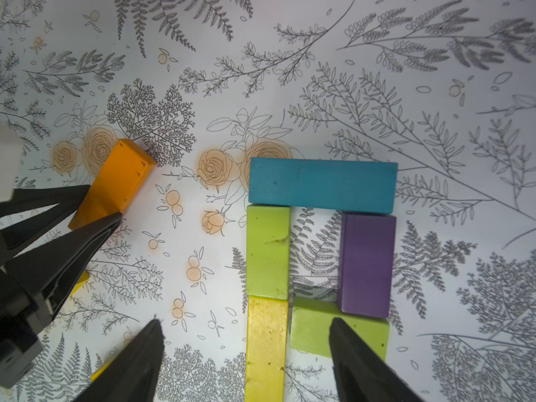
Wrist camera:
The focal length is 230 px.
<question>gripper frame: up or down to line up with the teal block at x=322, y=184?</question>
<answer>up</answer>
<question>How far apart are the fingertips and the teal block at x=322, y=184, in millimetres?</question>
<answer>approximately 93 mm</answer>
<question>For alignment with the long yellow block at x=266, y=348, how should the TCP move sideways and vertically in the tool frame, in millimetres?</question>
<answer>right 16 mm, then down 71 mm</answer>
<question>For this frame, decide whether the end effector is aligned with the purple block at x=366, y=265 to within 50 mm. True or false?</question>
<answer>false</answer>
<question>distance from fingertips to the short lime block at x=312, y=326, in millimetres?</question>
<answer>approximately 78 mm</answer>
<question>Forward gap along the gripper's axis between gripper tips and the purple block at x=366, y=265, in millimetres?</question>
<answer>approximately 48 mm</answer>
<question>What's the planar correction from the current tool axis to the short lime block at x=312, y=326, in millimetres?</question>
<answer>right 46 mm, then down 49 mm</answer>
